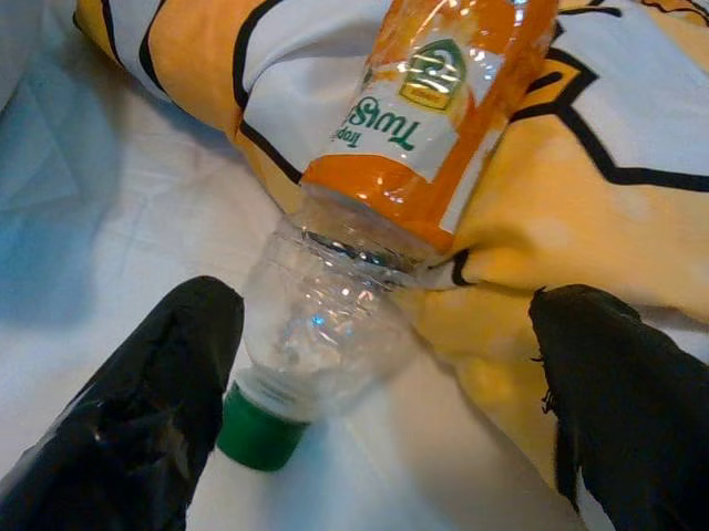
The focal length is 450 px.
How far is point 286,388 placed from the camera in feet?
0.530

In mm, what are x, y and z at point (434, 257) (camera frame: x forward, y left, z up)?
(147, -27, 2)

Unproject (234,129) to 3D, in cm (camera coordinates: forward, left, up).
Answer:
(20.0, 5.2, 5.9)

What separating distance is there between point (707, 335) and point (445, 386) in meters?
0.087

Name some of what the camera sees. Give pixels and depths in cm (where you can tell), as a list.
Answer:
- clear plastic bottle (377, 210)
- green cap (264, 430): 14.1 cm

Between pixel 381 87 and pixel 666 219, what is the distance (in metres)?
0.091

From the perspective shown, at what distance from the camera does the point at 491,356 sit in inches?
5.75

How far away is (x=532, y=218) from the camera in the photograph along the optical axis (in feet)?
0.436

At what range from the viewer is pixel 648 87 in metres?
0.159

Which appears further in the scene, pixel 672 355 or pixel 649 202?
pixel 649 202

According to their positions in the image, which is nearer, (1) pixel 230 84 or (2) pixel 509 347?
(2) pixel 509 347

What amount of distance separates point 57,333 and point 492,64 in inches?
7.22

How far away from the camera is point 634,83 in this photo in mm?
159

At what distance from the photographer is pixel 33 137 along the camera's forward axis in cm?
22.3

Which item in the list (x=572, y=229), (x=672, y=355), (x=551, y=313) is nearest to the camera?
(x=672, y=355)

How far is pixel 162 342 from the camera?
70mm

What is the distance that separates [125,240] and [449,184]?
145 millimetres

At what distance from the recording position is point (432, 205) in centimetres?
13.6
